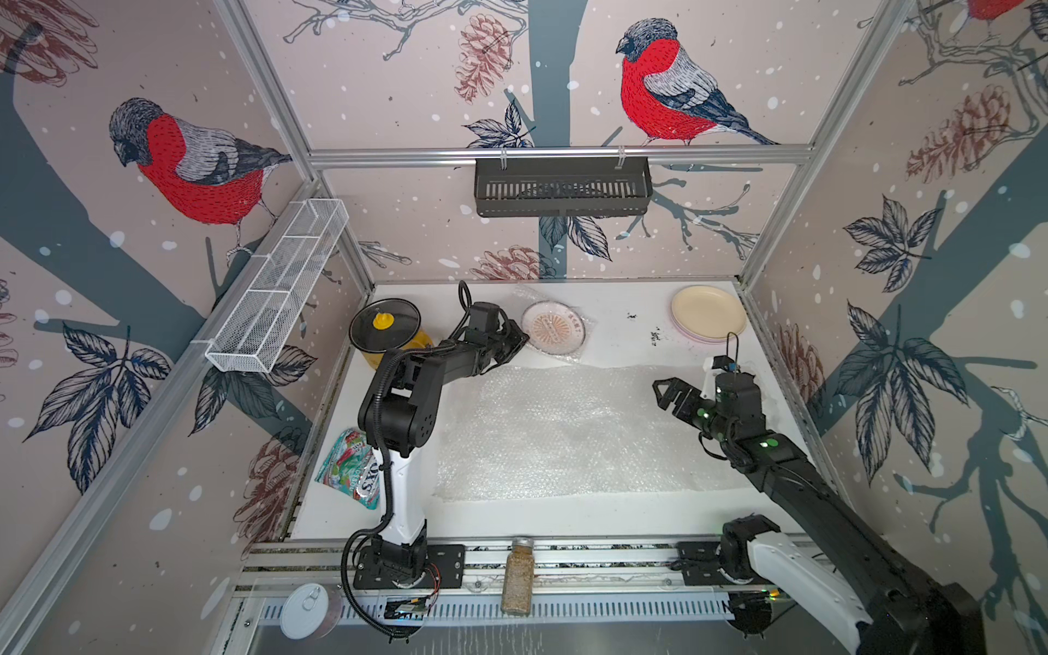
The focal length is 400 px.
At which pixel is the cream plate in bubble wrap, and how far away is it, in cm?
(702, 310), 113.8 cm
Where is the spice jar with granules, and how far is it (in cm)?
(517, 596), 67.3 cm
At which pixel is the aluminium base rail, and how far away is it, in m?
(580, 582), 0.733 m
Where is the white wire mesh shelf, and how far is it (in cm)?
(252, 339), 70.8 cm
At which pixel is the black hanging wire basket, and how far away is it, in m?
(620, 186), 0.958 m
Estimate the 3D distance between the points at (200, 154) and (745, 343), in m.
1.272
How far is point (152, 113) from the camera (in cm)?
59.8
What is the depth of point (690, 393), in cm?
73.4
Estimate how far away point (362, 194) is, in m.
1.050
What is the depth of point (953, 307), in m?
0.610
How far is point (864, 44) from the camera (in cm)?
78.0
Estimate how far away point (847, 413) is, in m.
0.856
